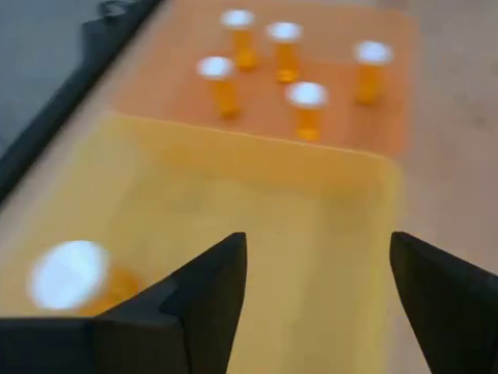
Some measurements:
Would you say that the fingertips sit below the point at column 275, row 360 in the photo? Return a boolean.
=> False
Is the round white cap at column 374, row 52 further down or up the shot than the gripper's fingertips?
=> Up
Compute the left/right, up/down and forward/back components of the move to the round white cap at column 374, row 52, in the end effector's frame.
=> Right 6.6 centimeters, up 6.9 centimeters, forward 23.7 centimeters
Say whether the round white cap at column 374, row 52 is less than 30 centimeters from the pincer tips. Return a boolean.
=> True
